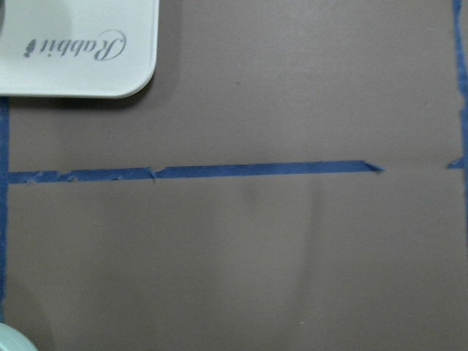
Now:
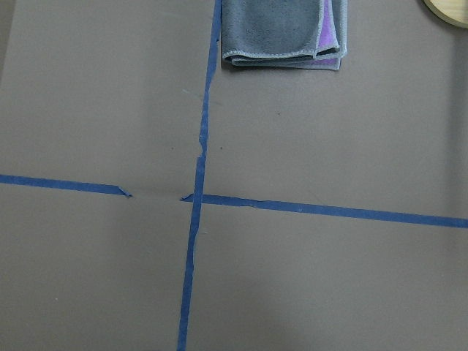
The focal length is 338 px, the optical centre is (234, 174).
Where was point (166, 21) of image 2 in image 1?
out of view
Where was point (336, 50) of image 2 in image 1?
out of view
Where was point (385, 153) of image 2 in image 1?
out of view
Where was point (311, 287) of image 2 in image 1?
out of view
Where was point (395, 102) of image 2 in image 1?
out of view
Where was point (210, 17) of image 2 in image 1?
out of view
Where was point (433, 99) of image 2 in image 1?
out of view
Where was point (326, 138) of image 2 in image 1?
out of view
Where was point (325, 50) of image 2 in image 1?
out of view
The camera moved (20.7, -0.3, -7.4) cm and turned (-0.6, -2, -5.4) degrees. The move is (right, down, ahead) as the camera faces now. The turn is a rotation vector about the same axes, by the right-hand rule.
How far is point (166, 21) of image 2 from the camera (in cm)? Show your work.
Same point in image 1: out of view, so can't triangulate
Estimated depth ≈ 38.5 cm
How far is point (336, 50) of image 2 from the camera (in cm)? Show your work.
Same point in image 1: out of view, so can't triangulate
Estimated depth ≈ 36.2 cm
